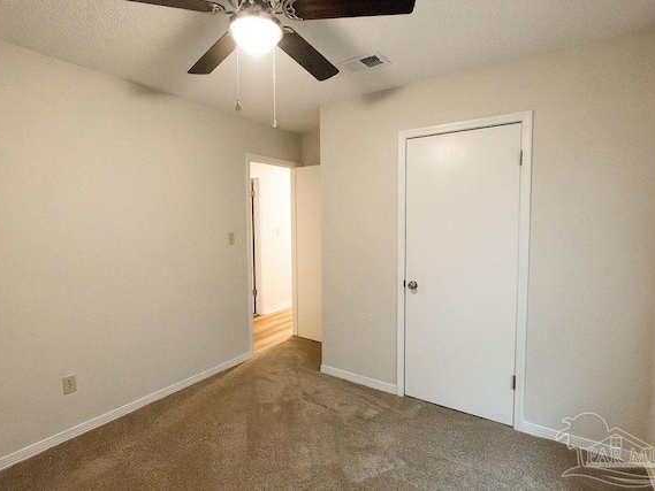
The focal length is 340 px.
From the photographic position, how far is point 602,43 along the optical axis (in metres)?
1.97

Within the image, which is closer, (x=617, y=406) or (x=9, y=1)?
(x=9, y=1)

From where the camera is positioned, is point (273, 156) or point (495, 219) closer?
point (495, 219)

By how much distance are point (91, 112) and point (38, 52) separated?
1.28 feet

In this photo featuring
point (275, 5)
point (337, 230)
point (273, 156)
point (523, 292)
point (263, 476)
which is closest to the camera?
point (275, 5)

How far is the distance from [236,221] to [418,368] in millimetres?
2062

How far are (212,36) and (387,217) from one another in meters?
1.68

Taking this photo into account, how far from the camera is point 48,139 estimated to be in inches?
80.7

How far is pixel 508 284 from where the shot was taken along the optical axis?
2.30 metres

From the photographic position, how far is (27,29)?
1.76 m

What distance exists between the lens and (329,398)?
2.72 m

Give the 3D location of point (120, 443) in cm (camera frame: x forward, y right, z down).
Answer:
(214, -132, 126)

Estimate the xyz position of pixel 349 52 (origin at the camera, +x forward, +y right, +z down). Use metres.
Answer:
(2.08, 0.13, -1.17)

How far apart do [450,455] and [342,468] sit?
66cm

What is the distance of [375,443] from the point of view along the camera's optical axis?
2169 mm

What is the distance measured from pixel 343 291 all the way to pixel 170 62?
212cm

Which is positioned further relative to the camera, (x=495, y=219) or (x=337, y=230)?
(x=337, y=230)

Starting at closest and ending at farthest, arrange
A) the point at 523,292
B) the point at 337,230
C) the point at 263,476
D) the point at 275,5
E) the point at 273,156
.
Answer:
the point at 275,5 < the point at 263,476 < the point at 523,292 < the point at 337,230 < the point at 273,156

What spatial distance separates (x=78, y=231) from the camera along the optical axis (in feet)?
7.20

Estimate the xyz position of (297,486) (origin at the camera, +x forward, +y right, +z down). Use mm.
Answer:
(1798, -158, 1267)

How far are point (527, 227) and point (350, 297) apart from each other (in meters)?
1.43

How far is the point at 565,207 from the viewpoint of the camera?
210 cm

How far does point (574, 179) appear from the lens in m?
2.06
